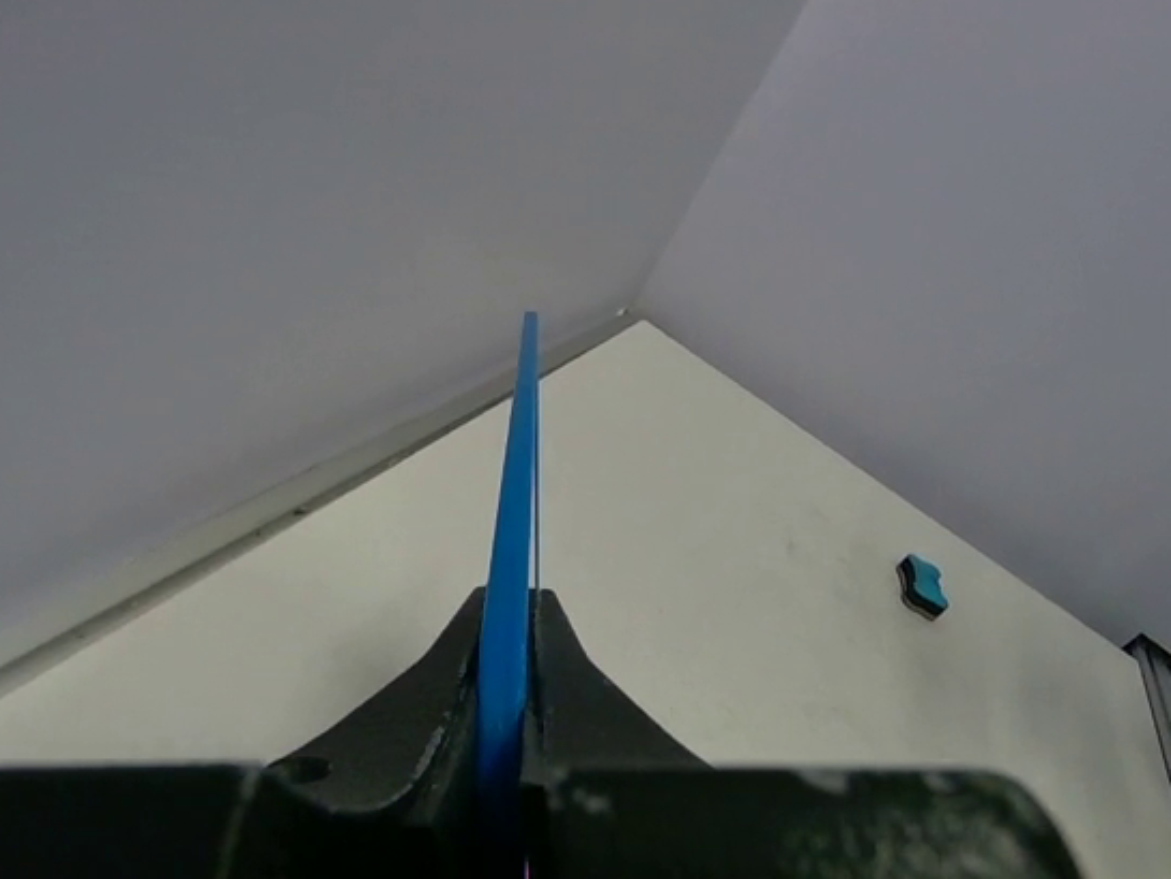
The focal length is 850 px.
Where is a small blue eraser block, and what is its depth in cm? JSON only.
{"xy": [920, 587], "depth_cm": 82.3}
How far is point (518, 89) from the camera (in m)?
0.488
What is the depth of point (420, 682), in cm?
10.0
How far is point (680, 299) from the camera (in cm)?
107.5
